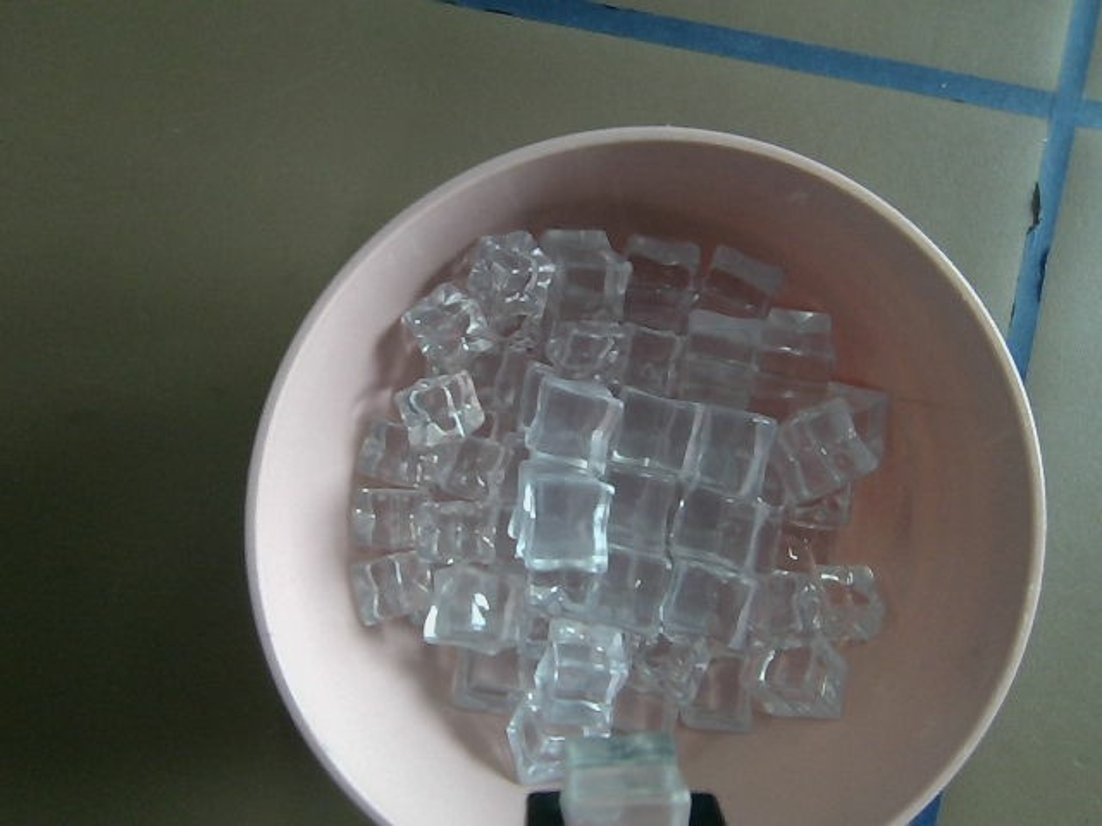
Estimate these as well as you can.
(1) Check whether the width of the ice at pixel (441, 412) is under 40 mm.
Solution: Yes
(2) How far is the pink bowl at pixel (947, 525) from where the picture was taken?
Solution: Approx. 232 mm
